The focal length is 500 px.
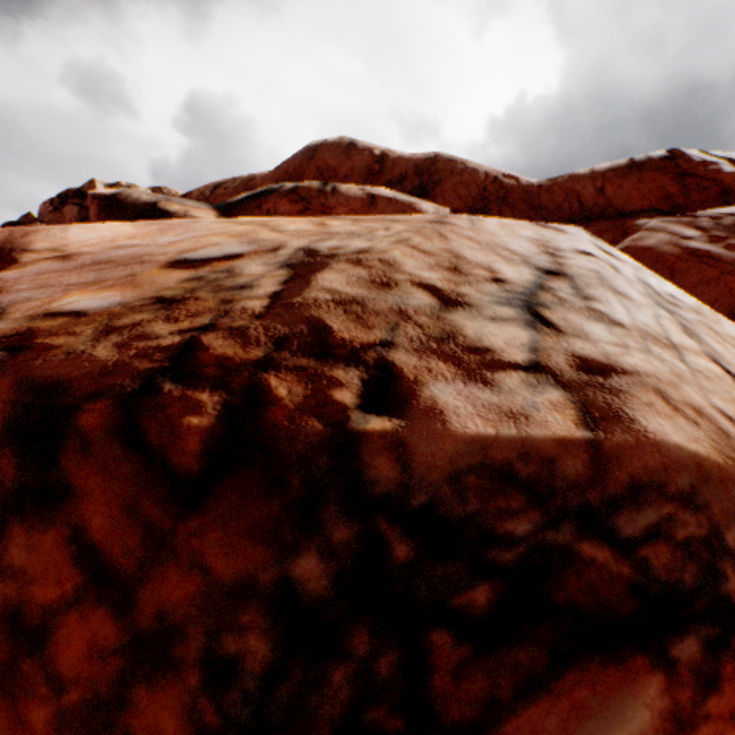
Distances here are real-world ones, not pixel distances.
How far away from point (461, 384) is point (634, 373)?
47.8 inches

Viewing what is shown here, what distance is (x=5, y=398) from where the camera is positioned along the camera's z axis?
240cm

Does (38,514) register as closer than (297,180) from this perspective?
Yes

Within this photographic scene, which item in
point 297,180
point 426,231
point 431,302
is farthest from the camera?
point 297,180

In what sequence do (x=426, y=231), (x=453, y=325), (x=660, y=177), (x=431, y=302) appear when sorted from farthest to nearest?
(x=660, y=177), (x=426, y=231), (x=431, y=302), (x=453, y=325)

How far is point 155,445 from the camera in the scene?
85.2 inches

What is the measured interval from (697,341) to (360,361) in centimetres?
320

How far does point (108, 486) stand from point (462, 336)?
2.05 m

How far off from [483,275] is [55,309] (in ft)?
9.68

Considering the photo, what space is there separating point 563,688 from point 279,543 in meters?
1.39

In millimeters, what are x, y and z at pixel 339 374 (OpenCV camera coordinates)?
(-131, 43, 2634)

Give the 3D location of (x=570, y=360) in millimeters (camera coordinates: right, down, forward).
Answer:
(1276, -42, 3068)

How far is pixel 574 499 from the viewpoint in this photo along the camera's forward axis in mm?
2341

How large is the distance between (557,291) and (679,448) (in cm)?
174

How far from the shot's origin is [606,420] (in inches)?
102

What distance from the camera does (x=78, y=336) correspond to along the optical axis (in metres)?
2.98

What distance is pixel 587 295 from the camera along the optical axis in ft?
12.8

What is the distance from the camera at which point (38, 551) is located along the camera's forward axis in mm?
2170

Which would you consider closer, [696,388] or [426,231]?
[696,388]

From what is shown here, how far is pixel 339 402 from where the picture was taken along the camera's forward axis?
244 cm

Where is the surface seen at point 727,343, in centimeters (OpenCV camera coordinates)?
(340, -23, 449)

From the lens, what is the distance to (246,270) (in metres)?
3.91

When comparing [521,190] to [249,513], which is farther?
[521,190]
